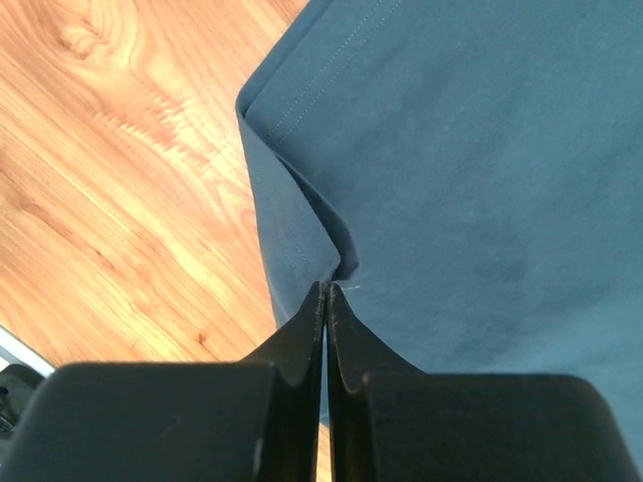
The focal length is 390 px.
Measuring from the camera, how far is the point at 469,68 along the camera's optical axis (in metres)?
0.18

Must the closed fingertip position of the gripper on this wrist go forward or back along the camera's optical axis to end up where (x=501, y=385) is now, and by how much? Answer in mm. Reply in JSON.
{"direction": "back", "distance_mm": 117}

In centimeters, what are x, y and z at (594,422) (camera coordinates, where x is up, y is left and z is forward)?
(-1.4, -2.1, 3.1)

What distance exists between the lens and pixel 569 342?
0.756 feet

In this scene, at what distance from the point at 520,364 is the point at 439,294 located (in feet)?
0.23

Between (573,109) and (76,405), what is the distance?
0.735 ft

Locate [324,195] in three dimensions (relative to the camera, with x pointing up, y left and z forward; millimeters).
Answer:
(25, 2, 205)

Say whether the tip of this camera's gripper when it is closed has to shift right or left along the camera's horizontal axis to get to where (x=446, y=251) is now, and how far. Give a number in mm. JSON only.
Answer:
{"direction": "right", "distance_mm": 66}

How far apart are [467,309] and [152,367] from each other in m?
0.22

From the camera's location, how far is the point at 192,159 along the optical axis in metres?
0.20

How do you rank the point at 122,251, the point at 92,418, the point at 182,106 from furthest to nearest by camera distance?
the point at 122,251, the point at 182,106, the point at 92,418

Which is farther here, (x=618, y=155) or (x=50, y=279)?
(x=50, y=279)

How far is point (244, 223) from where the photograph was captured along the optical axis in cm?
21.2

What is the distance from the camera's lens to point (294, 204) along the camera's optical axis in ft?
0.60

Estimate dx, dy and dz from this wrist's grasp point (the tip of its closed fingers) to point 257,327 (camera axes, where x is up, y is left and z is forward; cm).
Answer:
(-3.0, 4.1, 8.4)

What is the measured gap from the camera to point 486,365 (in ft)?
0.78

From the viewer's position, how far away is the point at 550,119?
19.0 centimetres

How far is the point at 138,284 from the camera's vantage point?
0.23 m

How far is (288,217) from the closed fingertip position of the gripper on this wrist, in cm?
5.0

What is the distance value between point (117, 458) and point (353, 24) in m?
0.19

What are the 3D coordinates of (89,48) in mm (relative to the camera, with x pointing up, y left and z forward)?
(93, 114, 185)

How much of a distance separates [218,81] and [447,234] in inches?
5.53

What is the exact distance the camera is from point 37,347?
242 millimetres

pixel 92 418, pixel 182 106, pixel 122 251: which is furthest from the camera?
pixel 122 251

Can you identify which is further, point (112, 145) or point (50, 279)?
point (50, 279)

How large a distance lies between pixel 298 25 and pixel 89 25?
98mm
